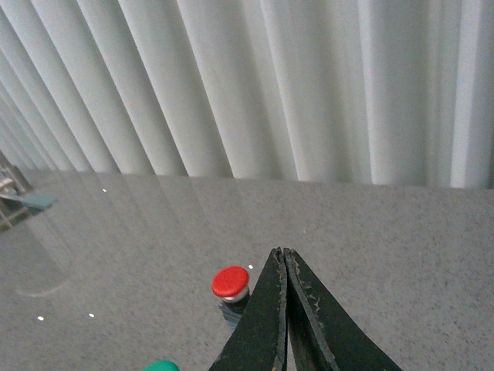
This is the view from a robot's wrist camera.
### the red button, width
~3.7 centimeters

